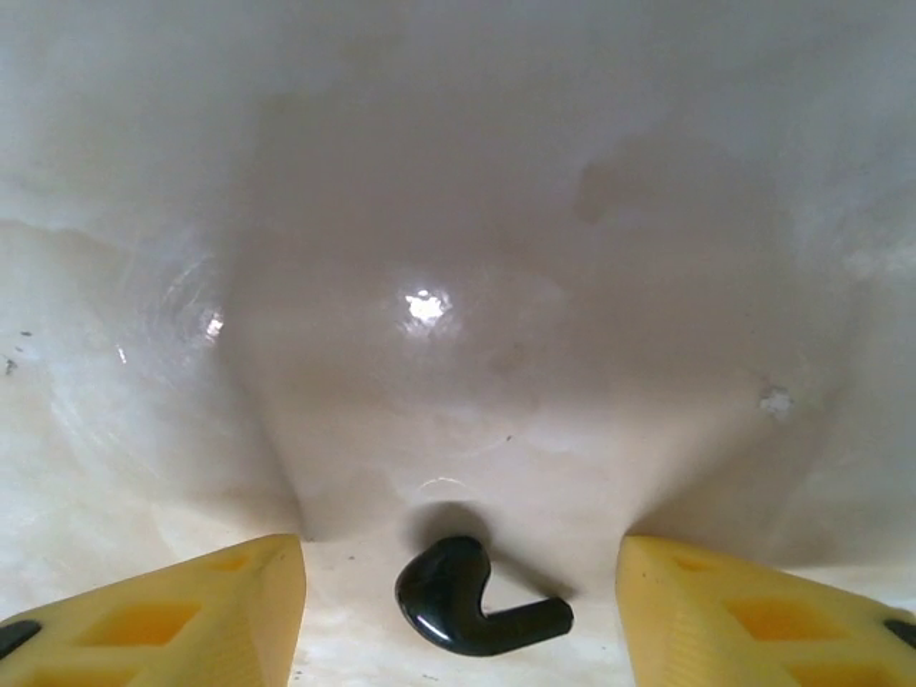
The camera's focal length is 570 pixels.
tool tip to the black earbud near (448, 594)	8 millimeters
